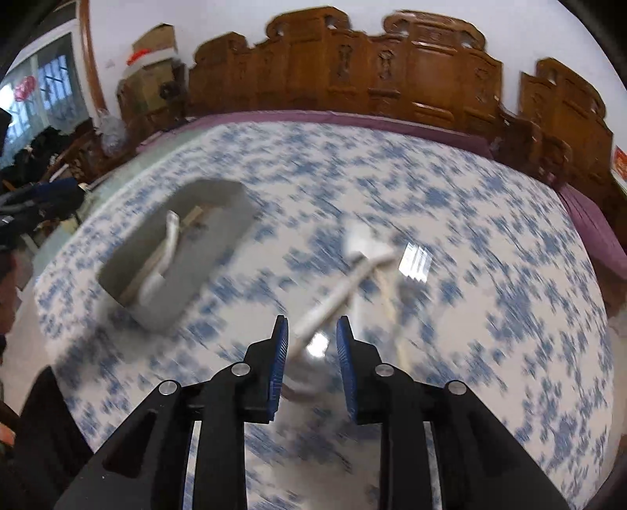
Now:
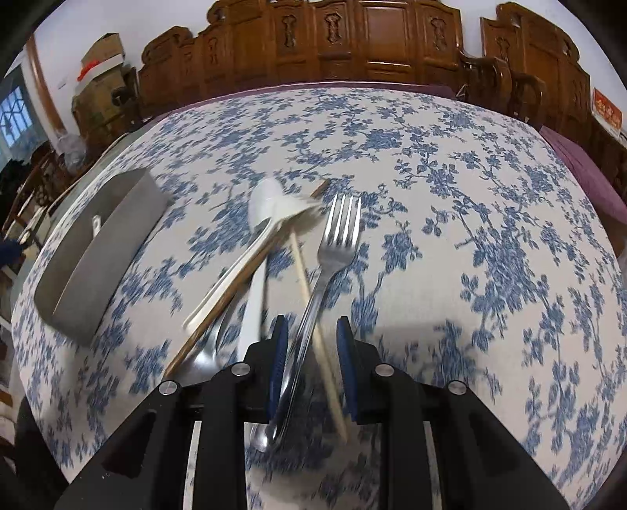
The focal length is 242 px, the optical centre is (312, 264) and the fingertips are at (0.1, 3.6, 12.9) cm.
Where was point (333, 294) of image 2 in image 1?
[410, 320]
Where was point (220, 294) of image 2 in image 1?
[326, 309]
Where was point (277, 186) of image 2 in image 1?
[367, 230]
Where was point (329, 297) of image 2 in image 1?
[407, 322]
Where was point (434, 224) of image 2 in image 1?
[472, 276]
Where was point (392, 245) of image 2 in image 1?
[445, 287]
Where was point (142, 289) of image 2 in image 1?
[240, 293]
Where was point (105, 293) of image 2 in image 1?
[190, 289]
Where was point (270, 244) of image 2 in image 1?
[364, 276]
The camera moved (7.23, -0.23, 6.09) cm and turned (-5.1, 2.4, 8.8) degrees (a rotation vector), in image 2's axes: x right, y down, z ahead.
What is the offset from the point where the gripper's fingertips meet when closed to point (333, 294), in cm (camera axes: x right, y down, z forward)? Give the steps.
Match in image 1: (410, 320)
Lens distortion: too large to triangulate
Estimated depth ≈ 15.5 cm
Right of the camera = (x − centre x) × depth ÷ focal length = (333 − 312) × 15.5 ÷ 242 = 1.3 cm
Down from the camera = (y − centre y) × depth ÷ focal length = (294 − 264) × 15.5 ÷ 242 = 1.9 cm
Offset = (right, down, depth) − fingertips = (1.3, 1.9, 15.5) − (0.1, 3.6, 12.9) = (1.2, -1.7, 2.6) cm
Between the fingers? no
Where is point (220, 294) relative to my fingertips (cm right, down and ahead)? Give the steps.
Match in image 1: (326, 309)
Lens distortion: small
Without the rotation = (326, 309) rotated by (5.1, -2.4, -8.8) degrees = (321, 285)
Shift in x = 321 − 220 = 101 px
Pixels from centre = 321 − 312 = 9 px
Depth = (focal length × move right − pixels from centre × move ahead) ÷ shift = (242 × 7.23 − 9 × 6.09) ÷ 101 = (1749.66 − 54.81) ÷ 101 = 1694.85 ÷ 101 = 16.8 cm
Right of the camera ≈ -6.8 cm
Down from the camera ≈ 2.2 cm
Offset = (right, down, depth) − fingertips = (-6.8, 2.2, 16.8) − (0.1, 3.6, 12.9) = (-6.9, -1.4, 3.9) cm
Between the fingers? no
